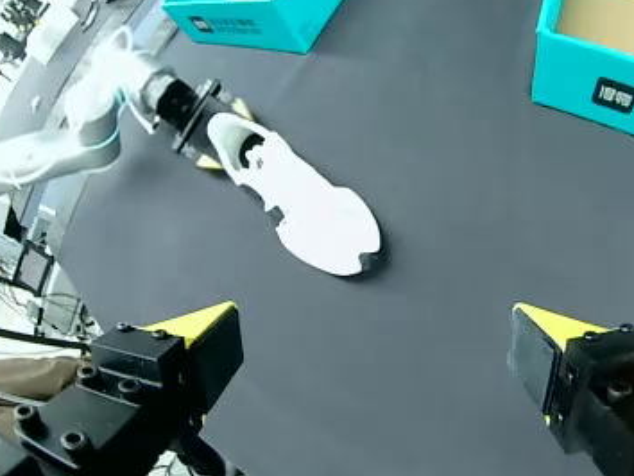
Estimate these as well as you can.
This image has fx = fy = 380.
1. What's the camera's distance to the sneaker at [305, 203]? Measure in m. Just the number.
0.480
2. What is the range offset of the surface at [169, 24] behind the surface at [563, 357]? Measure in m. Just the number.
0.807
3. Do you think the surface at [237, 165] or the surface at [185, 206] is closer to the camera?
surface at [237, 165]
